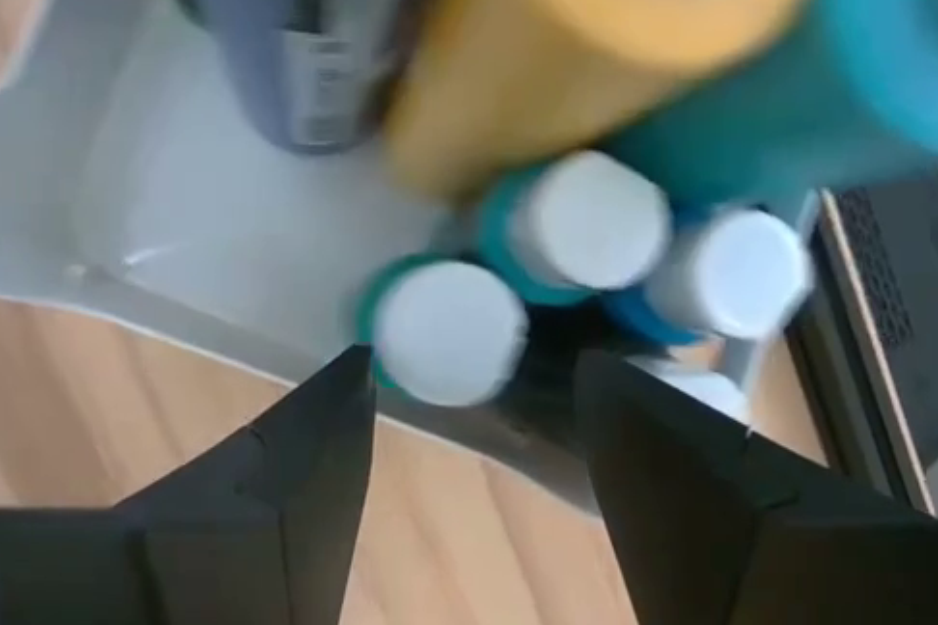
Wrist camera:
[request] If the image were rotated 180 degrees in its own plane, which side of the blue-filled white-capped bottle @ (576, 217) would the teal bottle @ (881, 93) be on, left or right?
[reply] Left
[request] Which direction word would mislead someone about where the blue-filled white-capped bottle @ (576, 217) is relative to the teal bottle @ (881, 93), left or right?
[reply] Right
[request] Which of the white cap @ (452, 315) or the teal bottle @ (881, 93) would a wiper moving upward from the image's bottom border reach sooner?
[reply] The white cap
